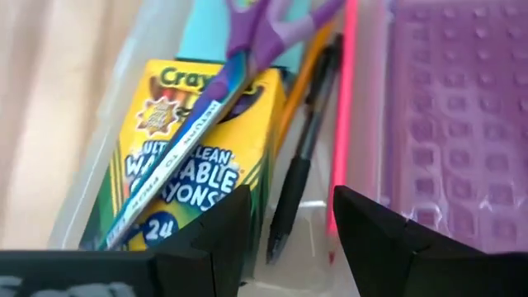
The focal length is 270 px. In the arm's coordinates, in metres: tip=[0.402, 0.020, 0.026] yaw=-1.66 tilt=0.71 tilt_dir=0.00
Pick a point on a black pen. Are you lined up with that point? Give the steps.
Black pen: at (299, 194)
Spot straight below the gripper: (289, 205)
Error right in the picture ≈ 0.005 m
Error up in the picture ≈ 0.007 m
Picture right, in the arm's axes = (cos(yaw), sin(yaw)) = (cos(-1.66), sin(-1.66)) = (-0.089, -0.996)
Picture up, in the arm's axes = (-sin(yaw), cos(yaw)) = (0.996, -0.089)
Move = error right × picture right + error up × picture up = 0.005 × (-0.089, -0.996) + 0.007 × (0.996, -0.089) = (0.007, -0.006) m
New position = tip + move = (0.402, 0.020) + (0.007, -0.006) = (0.409, 0.014) m
Length of the move = √(0.007² + (-0.006)²) = 0.009 m
Lined up (within 0.02 m)? 0.009 < 0.02, so yes
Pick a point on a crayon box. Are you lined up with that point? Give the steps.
Crayon box: at (178, 178)
Spot straight below the gripper: (289, 205)
Error right in the picture ≈ -0.048 m
Error up in the picture ≈ 0.008 m
Picture right, in the arm's axes = (cos(yaw), sin(yaw)) = (cos(-1.66), sin(-1.66)) = (-0.089, -0.996)
Picture up, in the arm's axes = (-sin(yaw), cos(yaw)) = (0.996, -0.089)
Move = error right × picture right + error up × picture up = -0.048 × (-0.089, -0.996) + 0.008 × (0.996, -0.089) = (0.012, 0.047) m
New position = tip + move = (0.402, 0.020) + (0.012, 0.047) = (0.414, 0.067) m
Length of the move = √(0.012² + 0.047²) = 0.049 m
Lined up (within 0.02 m)? 0.049 ≥ 0.02, so no
